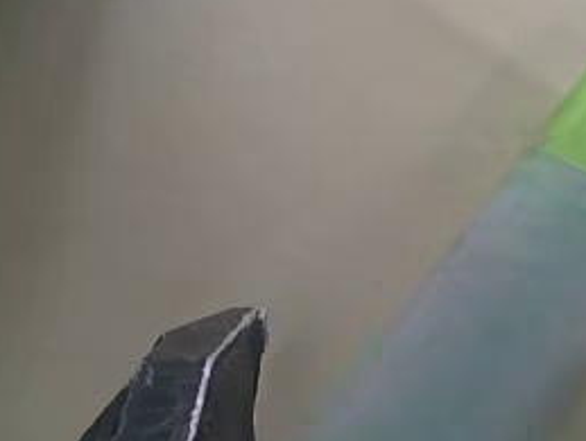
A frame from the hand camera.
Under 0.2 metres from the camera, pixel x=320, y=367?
yep
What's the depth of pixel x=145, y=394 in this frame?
7.4 centimetres
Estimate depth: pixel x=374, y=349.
11.1 centimetres
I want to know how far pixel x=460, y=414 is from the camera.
9.8 centimetres
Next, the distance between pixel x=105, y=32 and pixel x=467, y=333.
7.2 centimetres
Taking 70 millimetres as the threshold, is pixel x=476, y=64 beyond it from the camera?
yep
